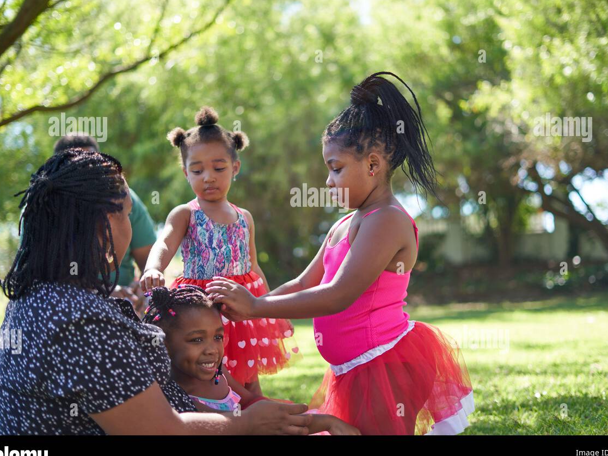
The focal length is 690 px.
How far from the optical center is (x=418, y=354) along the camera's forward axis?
10.4 feet

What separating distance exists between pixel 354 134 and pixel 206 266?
149cm

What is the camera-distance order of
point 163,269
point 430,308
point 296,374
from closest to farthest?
1. point 163,269
2. point 296,374
3. point 430,308

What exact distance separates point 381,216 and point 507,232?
19956 mm

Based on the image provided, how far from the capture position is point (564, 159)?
47.9 ft

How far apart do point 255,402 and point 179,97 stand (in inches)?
722

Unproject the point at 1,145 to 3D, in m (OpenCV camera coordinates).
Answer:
(-7.42, -2.04, 17.17)

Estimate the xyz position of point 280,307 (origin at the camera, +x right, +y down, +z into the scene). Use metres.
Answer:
(-0.10, 0.34, 2.93)

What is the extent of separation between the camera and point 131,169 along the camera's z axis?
2154cm

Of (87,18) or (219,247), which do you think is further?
(87,18)

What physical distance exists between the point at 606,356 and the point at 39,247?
19.6 feet

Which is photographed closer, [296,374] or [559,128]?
[296,374]

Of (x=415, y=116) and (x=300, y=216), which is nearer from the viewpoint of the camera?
(x=415, y=116)

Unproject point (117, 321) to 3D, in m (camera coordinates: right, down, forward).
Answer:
(-0.61, 0.31, 2.28)

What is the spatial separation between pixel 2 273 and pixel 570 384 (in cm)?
1066

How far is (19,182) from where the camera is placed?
1709 cm

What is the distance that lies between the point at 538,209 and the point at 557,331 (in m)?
15.0

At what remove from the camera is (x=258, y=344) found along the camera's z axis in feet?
13.4

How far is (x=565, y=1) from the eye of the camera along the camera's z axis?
11.8m

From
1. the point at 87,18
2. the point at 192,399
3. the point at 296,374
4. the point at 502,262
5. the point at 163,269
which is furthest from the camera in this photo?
the point at 502,262

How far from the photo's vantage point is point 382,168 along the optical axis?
126 inches

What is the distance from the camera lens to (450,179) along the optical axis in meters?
19.7

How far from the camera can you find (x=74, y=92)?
468 inches
